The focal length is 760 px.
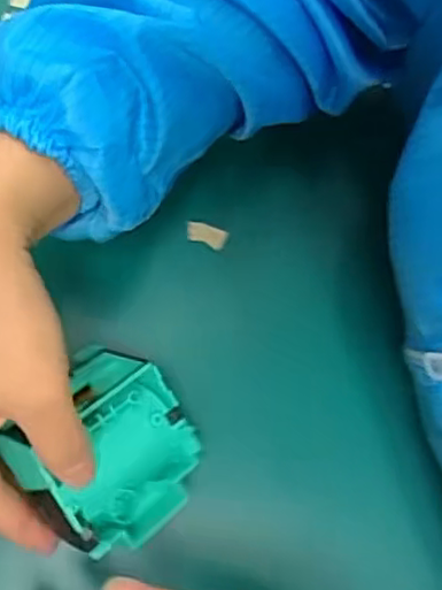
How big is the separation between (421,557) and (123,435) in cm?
18.3

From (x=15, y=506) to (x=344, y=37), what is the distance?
252 mm

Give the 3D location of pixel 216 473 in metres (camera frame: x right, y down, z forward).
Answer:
(-0.004, 0.100, 0.439)

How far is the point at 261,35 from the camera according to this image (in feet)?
1.044

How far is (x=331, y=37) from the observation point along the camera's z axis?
0.336 meters

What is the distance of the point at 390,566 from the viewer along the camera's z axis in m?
0.427

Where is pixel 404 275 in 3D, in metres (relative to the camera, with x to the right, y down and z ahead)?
(0.075, -0.009, 0.326)

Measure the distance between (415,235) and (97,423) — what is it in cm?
15.8

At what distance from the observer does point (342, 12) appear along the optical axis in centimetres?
32.5

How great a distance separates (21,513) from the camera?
0.332m

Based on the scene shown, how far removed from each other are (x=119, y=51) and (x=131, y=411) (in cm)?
16.0

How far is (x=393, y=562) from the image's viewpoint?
427 millimetres

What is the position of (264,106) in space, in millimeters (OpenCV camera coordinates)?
(19, -85, 340)

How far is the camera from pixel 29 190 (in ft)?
0.905

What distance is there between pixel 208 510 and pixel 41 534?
0.398 ft

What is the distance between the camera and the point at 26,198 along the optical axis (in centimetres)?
27.6

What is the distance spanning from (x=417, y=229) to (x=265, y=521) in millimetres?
203

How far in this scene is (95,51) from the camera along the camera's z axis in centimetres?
28.5
